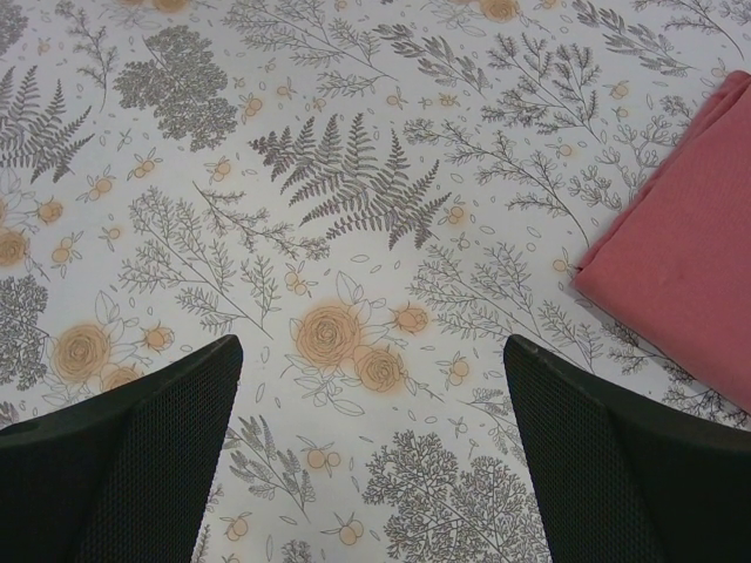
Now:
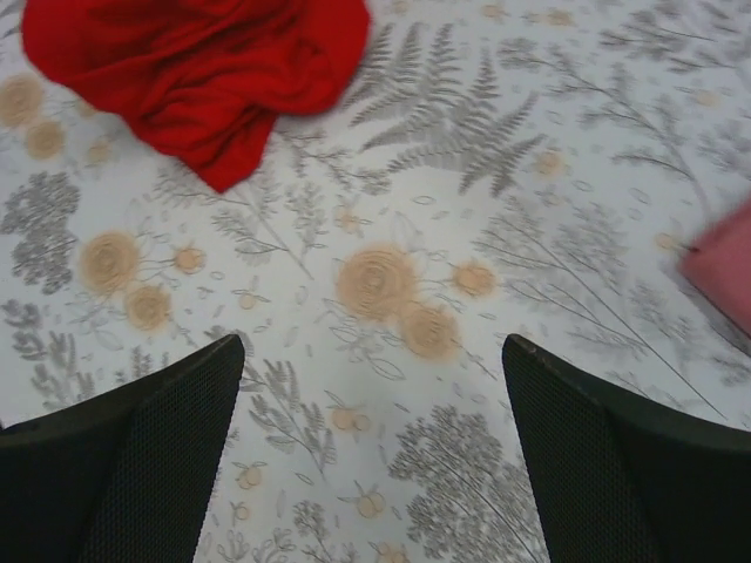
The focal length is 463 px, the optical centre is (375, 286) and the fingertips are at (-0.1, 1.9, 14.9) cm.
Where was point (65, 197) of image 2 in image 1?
[33, 298]
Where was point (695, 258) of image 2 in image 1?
[580, 276]
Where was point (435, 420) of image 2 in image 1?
[397, 445]
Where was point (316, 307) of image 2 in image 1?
[279, 363]
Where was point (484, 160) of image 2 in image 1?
[405, 219]
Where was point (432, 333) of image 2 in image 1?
[383, 370]
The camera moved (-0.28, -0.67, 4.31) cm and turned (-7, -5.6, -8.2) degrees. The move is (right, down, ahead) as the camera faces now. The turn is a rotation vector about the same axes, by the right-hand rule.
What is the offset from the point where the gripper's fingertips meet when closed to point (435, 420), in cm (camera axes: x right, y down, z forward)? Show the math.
Same point in image 1: (397, 445)
Lens distortion: small
Corrected for the turn = (397, 445) rotated by (7, 5.6, 8.2) degrees = (423, 390)
Disparity in y = 390 - 420 = -30 px
Pixels from centre = 390 - 286 = 104 px
Depth = (focal length * move down - pixels from centre * move ahead) / disparity = (463 * (-0.67) - 104 * 4.31) / (-30) = (-310.21 - 448.24) / (-30) = -758.45 / (-30) = 25.3 cm
Right of the camera = (x - centre x) * depth / focal length = (435 - 375) * 25.3 / 463 = 3.3 cm
Down from the camera = (y - centre y) * depth / focal length = (420 - 286) * 25.3 / 463 = 7.3 cm
Offset = (right, down, depth) - fingertips = (3.3, 7.3, 25.3) - (-0.1, 1.9, 14.9) = (3.4, 5.4, 10.4) cm
Between the fingers? no
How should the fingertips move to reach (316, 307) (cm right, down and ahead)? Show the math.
Same point in image 1: (279, 363)
Lens distortion: small
Corrected for the turn = (279, 363) rotated by (7, 5.6, 8.2) degrees = (320, 294)
Disparity in y = 294 - 307 = -13 px
Pixels from centre = 294 - 286 = 8 px
Depth = (focal length * move down - pixels from centre * move ahead) / disparity = (463 * (-0.67) - 8 * 4.31) / (-13) = (-310.21 - 34.48) / (-13) = -344.69 / (-13) = 26.5 cm
Right of the camera = (x - centre x) * depth / focal length = (316 - 375) * 26.5 / 463 = -3.4 cm
Down from the camera = (y - centre y) * depth / focal length = (307 - 286) * 26.5 / 463 = 1.2 cm
Offset = (right, down, depth) - fingertips = (-3.4, 1.2, 26.5) - (-0.1, 1.9, 14.9) = (-3.3, -0.7, 11.6) cm
Between the fingers? no
